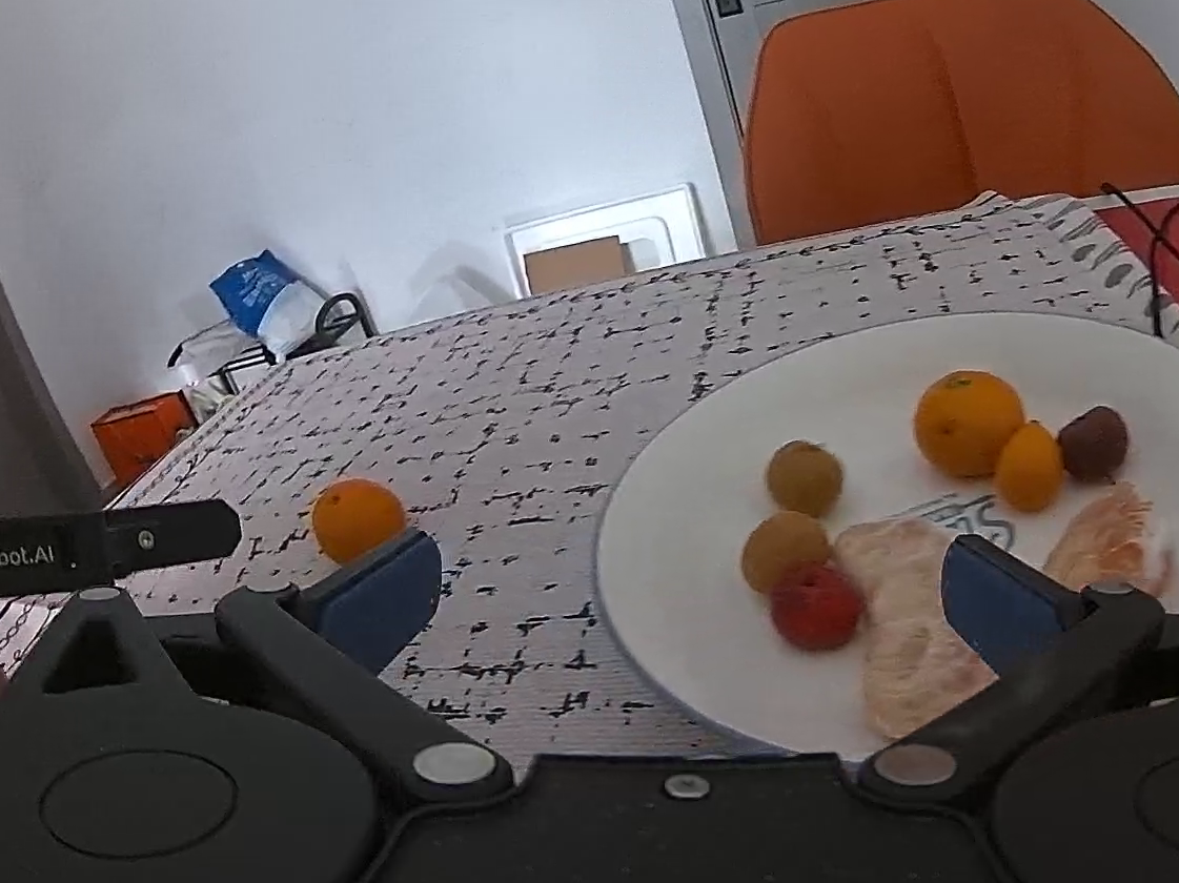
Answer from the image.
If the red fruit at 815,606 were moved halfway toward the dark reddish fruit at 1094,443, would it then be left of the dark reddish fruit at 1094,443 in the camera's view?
Yes.
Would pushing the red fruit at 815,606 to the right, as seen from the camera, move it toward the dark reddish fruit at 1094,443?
Yes.
